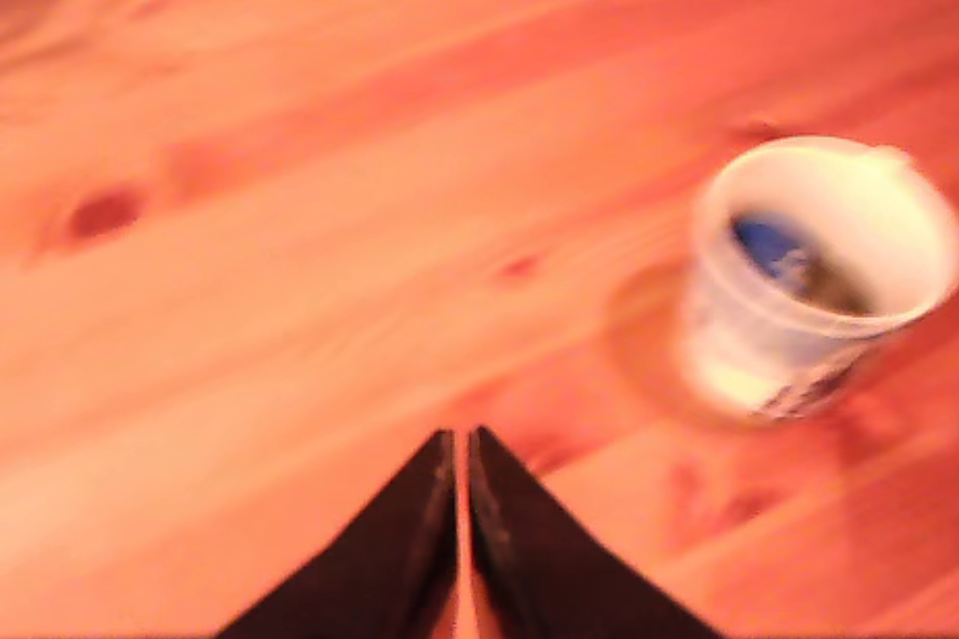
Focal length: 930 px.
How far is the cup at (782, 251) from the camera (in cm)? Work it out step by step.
Real span: about 7.8 cm
Edge pixels: (716, 177), (872, 352)
Apparent span = sqrt((872 - 716)^2 + (352 - 177)^2) = 234 px
Depth = focal length * real span / apparent span = 930 * 7.8 / 234 = 31.0 cm
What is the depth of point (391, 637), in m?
0.077
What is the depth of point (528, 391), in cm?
36.9
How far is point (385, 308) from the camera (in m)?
0.392
